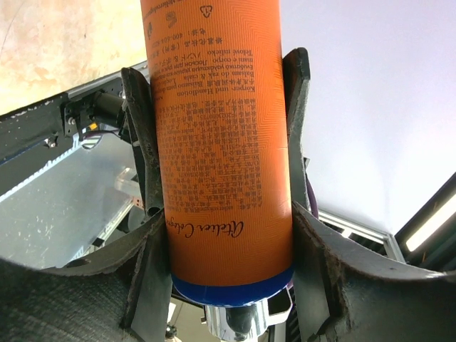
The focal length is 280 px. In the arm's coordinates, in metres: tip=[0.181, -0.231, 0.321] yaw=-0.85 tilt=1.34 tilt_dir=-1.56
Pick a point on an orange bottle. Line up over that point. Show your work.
Orange bottle: at (214, 53)
Where the gripper would land: left of the picture
Offset right in the picture ≈ 0.054 m
Offset up in the picture ≈ 0.058 m
Picture right, in the arm's axes = (cos(yaw), sin(yaw)) = (cos(-0.85), sin(-0.85)) = (0.660, -0.751)
Picture up, in the arm's axes = (-sin(yaw), cos(yaw)) = (0.751, 0.660)
Move = offset right × picture right + offset up × picture up = 0.054 × (0.660, -0.751) + 0.058 × (0.751, 0.660) = (0.079, -0.002) m
New position = tip + move = (0.181, -0.231) + (0.079, -0.002) = (0.260, -0.233) m
Distance to move = √(0.079² + (-0.002)²) = 0.079 m
Already lined up (within 0.02 m)? 0.079 ≥ 0.02, so no
